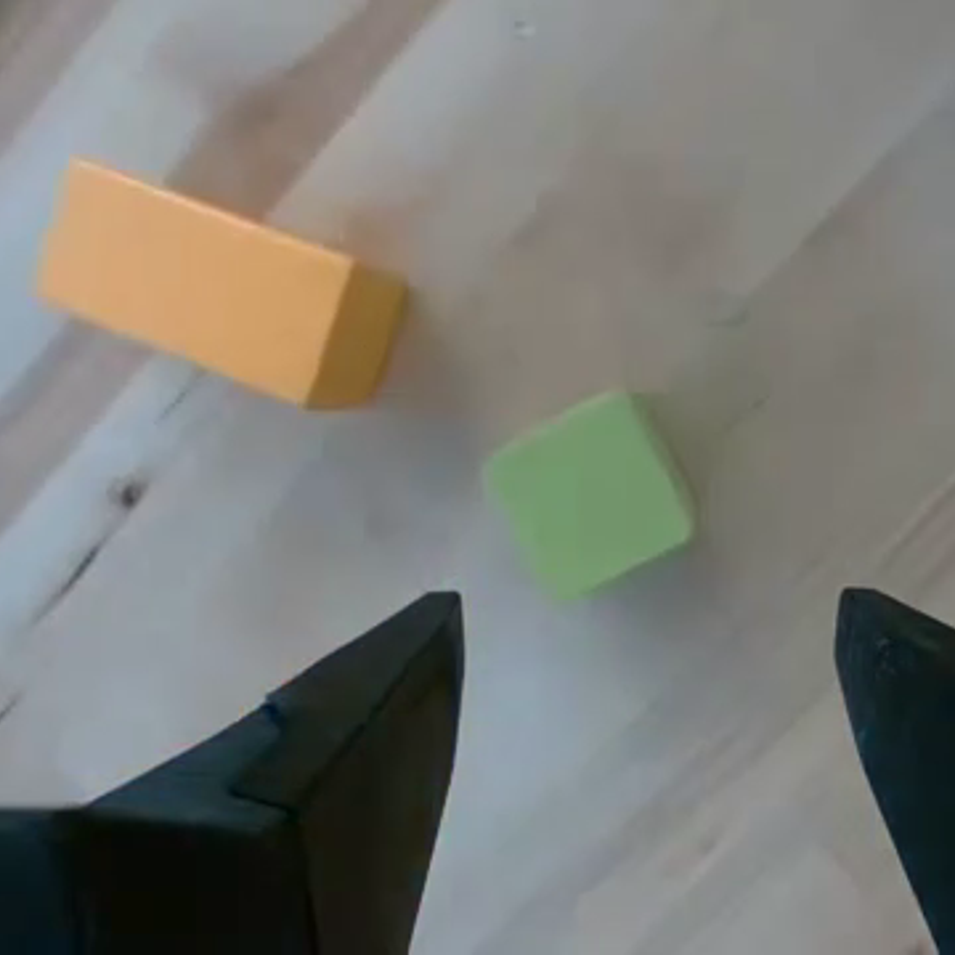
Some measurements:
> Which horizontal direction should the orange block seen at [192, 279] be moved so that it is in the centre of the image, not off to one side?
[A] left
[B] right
B
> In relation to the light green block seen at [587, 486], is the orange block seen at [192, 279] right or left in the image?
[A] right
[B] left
B
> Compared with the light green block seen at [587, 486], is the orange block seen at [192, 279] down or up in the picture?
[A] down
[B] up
B
